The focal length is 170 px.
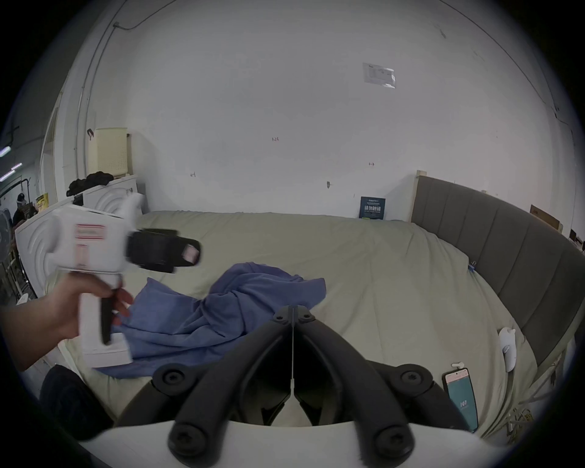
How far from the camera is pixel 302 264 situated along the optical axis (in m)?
0.545

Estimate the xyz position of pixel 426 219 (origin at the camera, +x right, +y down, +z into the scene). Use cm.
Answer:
(75.0, -8.2, 78.3)

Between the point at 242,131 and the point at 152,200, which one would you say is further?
the point at 152,200

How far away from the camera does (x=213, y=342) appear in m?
0.268

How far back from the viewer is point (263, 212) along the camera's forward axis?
1104 millimetres

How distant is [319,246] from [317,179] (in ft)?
1.849

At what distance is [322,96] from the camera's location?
0.831 meters

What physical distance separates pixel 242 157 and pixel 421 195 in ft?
3.802

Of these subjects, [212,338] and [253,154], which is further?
[253,154]

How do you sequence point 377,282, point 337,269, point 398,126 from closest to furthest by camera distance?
1. point 377,282
2. point 337,269
3. point 398,126

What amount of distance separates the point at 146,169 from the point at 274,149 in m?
1.218

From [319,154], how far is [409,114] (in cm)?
69.8

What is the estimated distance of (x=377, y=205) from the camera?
1063mm

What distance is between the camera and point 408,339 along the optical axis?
27.0cm

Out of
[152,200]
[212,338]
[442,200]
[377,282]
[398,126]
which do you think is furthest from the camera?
[152,200]

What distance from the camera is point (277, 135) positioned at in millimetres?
965

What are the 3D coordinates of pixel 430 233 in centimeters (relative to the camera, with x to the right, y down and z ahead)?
(70.0, -0.2, 69.9)

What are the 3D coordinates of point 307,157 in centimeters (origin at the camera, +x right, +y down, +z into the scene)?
(9.0, -47.6, 100.3)

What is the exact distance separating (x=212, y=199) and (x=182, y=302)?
998mm

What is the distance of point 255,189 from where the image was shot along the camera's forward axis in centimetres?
111.6

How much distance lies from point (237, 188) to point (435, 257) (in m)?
1.182

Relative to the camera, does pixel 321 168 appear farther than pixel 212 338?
Yes

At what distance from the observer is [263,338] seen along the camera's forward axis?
0.071 metres
